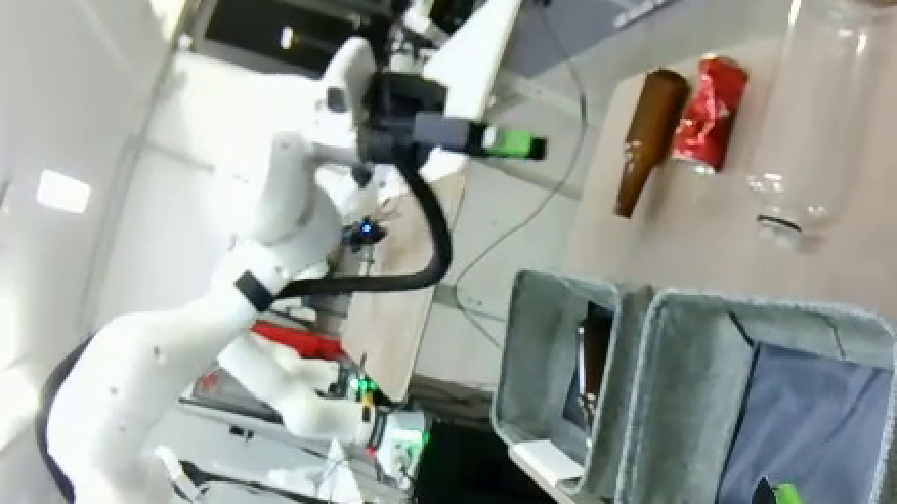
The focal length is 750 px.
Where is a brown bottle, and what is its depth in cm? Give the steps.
Position in the image: (666, 91)
Edge pixels: (623, 215), (671, 71)
Size in the image = √((671 - 623)² + (215 - 71)²) = 152 px
Real size ≈ 19.7 cm
Distance = focal length · real size / size in the image = 750 · 19.7 / 152 = 97.2 cm
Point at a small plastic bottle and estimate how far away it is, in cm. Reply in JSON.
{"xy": [805, 152], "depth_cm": 66.2}
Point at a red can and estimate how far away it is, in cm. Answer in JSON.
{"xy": [701, 138], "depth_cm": 77.8}
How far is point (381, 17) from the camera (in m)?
5.645
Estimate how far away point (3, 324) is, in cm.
321.5
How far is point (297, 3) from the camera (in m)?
5.378
